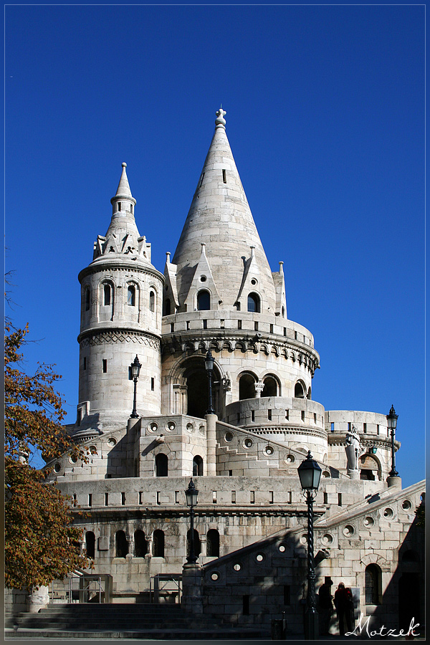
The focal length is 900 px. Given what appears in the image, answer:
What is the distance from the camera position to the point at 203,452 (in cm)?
3156

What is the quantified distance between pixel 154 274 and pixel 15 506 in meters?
20.2

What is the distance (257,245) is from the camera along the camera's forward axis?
43250 millimetres

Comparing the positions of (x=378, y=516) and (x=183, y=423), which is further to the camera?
(x=183, y=423)

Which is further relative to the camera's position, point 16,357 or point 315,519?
point 315,519

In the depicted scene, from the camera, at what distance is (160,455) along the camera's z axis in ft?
101

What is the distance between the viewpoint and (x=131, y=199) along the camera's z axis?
39.9 metres

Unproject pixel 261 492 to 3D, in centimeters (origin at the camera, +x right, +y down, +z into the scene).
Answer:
(146, 538, 2844)

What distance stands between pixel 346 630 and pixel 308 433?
13.4 m

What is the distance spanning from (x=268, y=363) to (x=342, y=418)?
15.6ft

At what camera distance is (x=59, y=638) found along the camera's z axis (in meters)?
20.1

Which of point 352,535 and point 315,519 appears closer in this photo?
point 352,535

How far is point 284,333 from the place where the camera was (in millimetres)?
39469

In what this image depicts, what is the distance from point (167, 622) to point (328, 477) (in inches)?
418

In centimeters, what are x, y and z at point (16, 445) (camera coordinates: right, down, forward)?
(-424, 263, 1925)

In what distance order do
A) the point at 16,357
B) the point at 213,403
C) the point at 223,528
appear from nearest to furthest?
the point at 16,357 < the point at 223,528 < the point at 213,403

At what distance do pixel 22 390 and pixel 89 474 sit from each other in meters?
13.8

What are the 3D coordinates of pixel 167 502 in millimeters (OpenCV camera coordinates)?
(-1509, 5708, 28469)

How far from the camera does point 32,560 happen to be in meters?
18.7

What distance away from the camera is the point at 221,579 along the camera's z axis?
77.4 feet

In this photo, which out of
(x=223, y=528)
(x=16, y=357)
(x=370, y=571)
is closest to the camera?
(x=16, y=357)

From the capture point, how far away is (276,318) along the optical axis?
130 ft

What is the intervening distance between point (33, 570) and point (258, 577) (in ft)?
23.2
